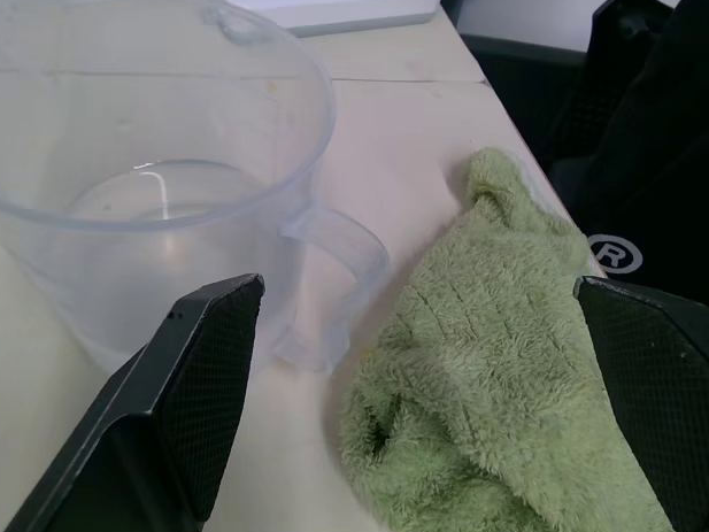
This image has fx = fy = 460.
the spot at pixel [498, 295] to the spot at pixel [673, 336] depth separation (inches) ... 3.9
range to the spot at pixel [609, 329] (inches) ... 3.5
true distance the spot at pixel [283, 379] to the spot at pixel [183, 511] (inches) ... 4.4
